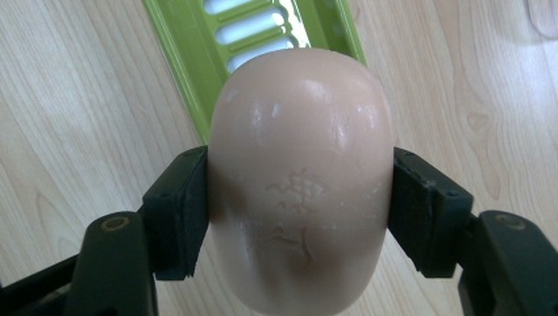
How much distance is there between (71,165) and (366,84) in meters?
0.180

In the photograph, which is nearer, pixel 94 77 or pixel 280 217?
pixel 280 217

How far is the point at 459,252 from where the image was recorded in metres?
0.072

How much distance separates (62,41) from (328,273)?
0.190 metres

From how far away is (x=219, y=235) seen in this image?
91mm

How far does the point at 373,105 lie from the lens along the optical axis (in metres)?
0.079

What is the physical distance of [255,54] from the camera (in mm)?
165

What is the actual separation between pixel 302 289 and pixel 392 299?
0.154 metres

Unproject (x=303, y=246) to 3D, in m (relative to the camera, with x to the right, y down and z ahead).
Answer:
(0.007, 0.025, 0.081)

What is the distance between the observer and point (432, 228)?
0.237 feet

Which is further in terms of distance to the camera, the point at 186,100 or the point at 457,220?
the point at 186,100

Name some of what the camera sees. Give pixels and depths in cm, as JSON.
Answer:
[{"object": "insert", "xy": [244, 45], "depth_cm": 16.3}]

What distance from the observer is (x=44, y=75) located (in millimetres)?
165

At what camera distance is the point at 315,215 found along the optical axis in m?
0.079

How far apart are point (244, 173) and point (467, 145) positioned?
0.581 feet

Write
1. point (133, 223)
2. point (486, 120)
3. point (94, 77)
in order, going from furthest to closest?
point (486, 120)
point (94, 77)
point (133, 223)

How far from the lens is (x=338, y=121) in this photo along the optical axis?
7.5cm

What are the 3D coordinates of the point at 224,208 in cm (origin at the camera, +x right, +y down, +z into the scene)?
(-1.6, 1.5, 8.6)
